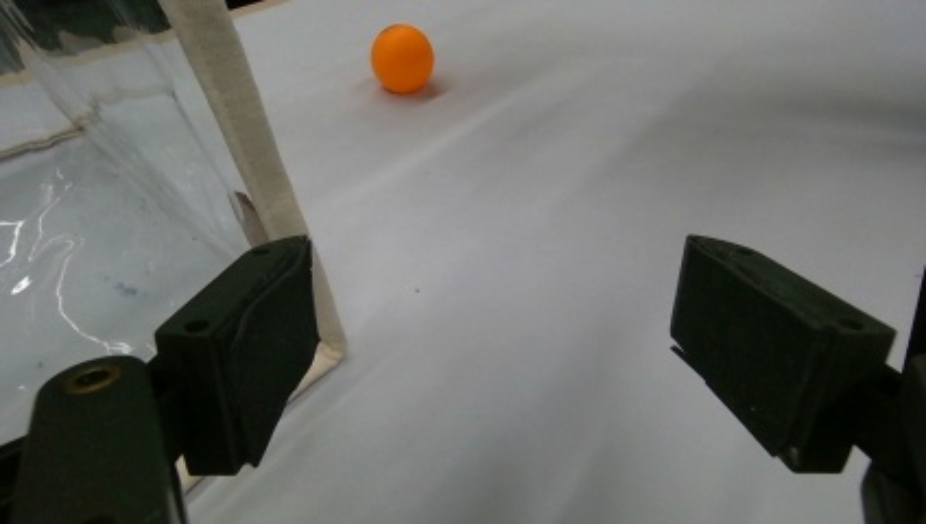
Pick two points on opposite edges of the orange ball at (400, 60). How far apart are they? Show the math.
True span: about 3.7 cm
Opposite edges: (372, 60), (433, 60)
Apparent span = 433 - 372 = 61 px
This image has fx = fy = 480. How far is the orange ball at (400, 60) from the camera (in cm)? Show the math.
Depth = focal length * true span / apparent span = 480 * 3.7 / 61 = 29.1 cm
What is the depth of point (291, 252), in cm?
9.3
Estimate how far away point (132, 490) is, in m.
0.05
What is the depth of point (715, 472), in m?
0.13
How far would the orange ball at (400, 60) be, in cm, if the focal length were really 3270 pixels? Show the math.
Depth = focal length * true span / apparent span = 3270 * 3.7 / 61 = 198.3 cm
